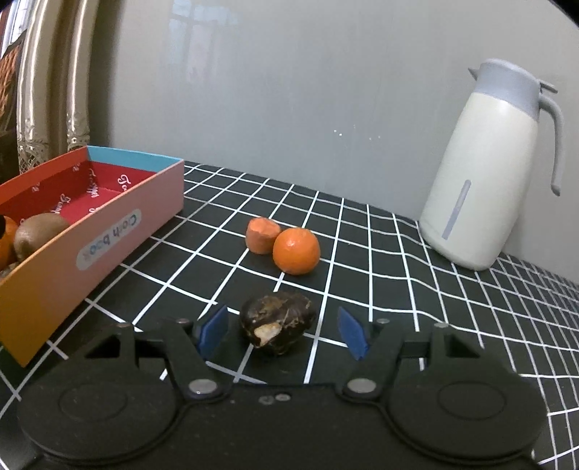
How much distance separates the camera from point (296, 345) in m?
0.17

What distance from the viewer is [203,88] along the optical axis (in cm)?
40.1

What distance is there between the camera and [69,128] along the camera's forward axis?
425 mm

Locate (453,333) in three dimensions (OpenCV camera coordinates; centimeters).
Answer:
(5.8, 3.0, 7.5)

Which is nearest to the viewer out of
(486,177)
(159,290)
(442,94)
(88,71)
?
(159,290)

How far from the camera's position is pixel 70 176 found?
255 millimetres

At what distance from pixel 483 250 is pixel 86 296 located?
1.337ft

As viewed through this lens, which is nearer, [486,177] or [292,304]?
[292,304]

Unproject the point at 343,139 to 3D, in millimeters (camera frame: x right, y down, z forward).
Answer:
(91, -162, 384)

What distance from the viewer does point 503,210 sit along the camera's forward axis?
23.7cm

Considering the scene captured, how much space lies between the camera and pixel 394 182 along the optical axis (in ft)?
1.28

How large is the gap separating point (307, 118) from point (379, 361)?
1.285 feet

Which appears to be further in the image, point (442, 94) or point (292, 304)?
point (442, 94)

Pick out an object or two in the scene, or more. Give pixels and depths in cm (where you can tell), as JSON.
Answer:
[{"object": "red-lined cardboard box", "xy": [119, 231], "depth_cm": 18.3}, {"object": "kiwi", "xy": [37, 231]}, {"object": "mandarin", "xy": [296, 250], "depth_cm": 21.2}, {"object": "carrot stub", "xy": [261, 235], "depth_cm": 23.5}, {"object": "dark brown nut-like fruit", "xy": [276, 322], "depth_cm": 14.3}]

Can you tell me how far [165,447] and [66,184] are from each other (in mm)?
354

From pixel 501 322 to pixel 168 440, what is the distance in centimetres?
30.8

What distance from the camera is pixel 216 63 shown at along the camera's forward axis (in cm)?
37.3

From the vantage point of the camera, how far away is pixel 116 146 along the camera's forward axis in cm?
51.5
